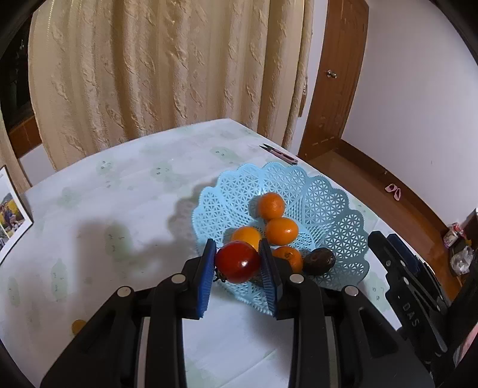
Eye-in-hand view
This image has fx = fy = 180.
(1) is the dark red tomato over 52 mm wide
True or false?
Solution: false
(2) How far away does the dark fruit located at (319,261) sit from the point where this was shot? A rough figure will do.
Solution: 184 mm
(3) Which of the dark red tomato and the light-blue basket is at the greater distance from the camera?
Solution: the light-blue basket
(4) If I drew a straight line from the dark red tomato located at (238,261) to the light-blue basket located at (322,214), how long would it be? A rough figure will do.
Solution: 194 mm
